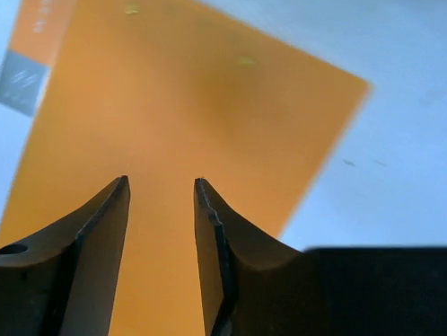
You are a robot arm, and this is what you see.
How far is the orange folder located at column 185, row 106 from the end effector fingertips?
128 millimetres
